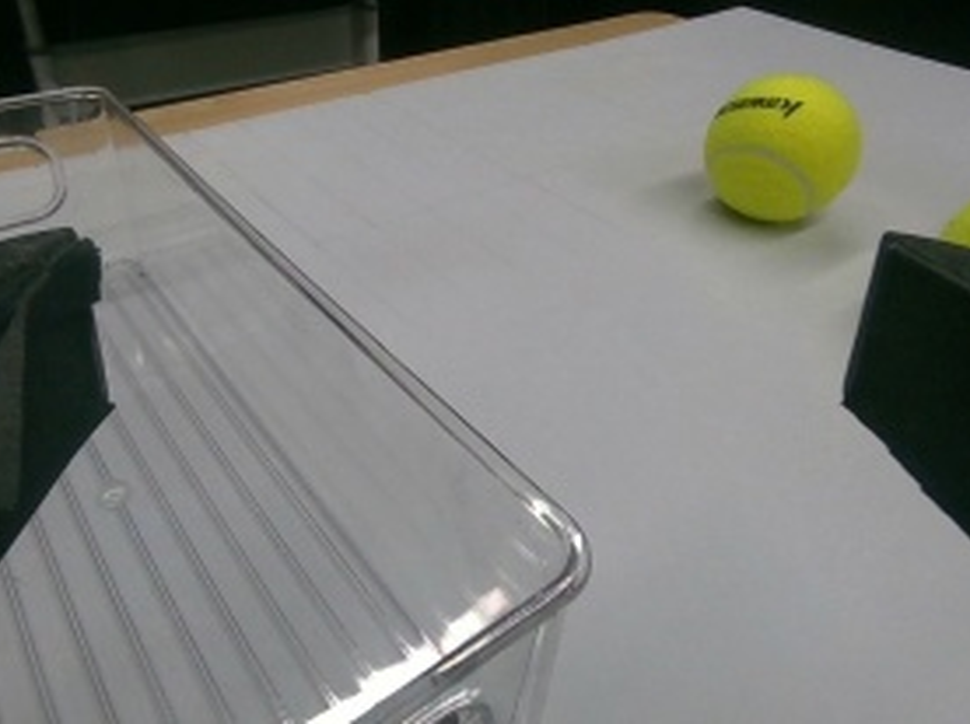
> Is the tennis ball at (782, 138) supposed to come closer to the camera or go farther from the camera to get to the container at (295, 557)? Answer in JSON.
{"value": "closer"}
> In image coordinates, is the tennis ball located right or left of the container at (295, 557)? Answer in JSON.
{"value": "right"}
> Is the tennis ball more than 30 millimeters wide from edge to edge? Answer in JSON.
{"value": true}
